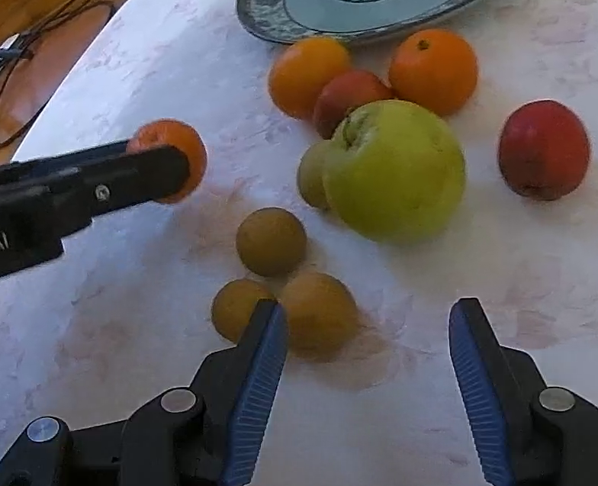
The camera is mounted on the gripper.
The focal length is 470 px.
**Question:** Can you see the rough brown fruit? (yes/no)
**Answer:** yes

